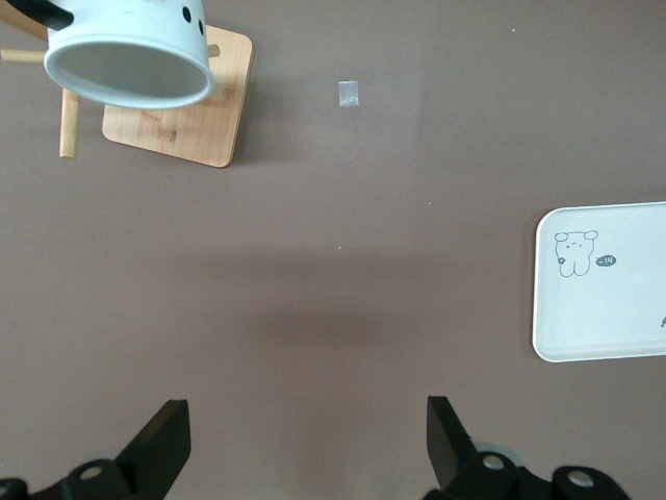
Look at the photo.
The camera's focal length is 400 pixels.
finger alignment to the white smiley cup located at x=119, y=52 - 129mm left / 183mm up.
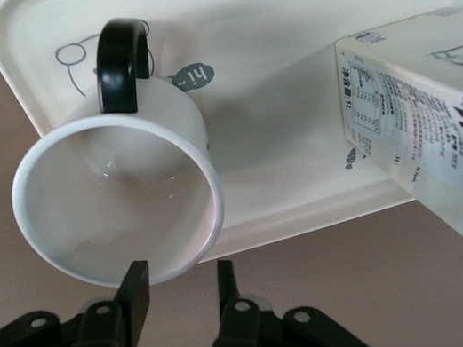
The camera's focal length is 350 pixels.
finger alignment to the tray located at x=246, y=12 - 35mm right / 140mm up.
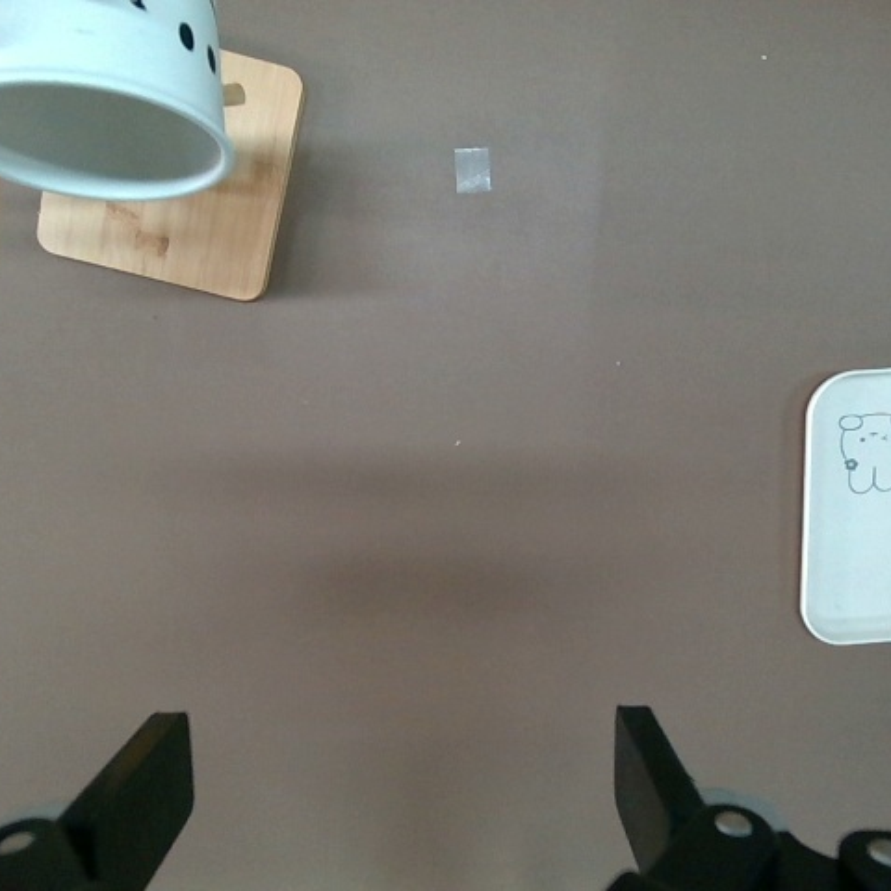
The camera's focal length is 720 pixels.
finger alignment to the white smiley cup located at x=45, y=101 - 136mm left / 180mm up.
